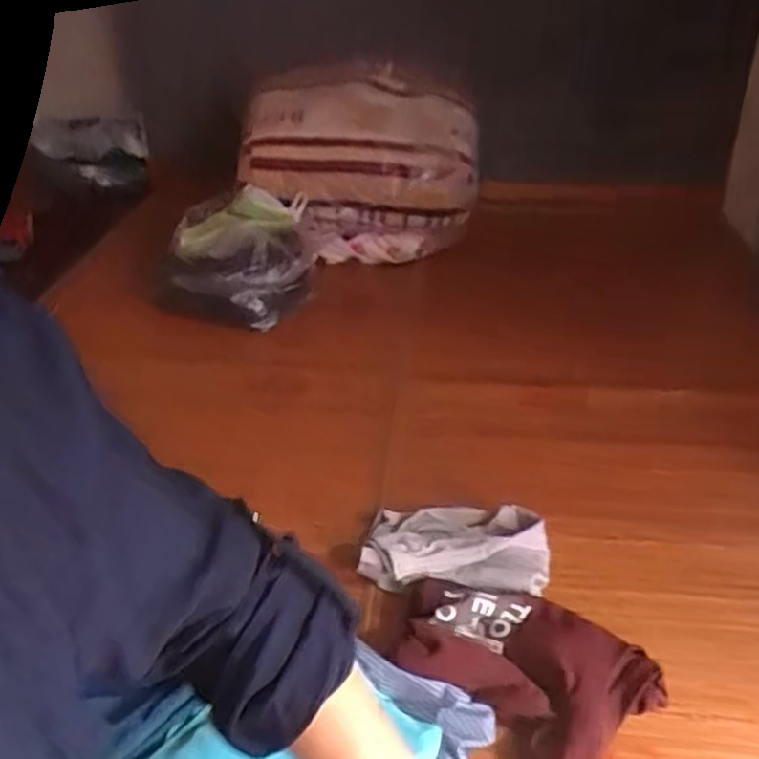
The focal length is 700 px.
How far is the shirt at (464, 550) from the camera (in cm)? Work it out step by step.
Edges: (361, 546), (549, 552)
Physical size: about 21.9 cm
Apparent size = sqrt((549 - 361)^2 + (552 - 546)^2) = 188 px
Distance from the camera = focal length * physical size / apparent size = 700 * 21.9 / 188 = 81.5 cm
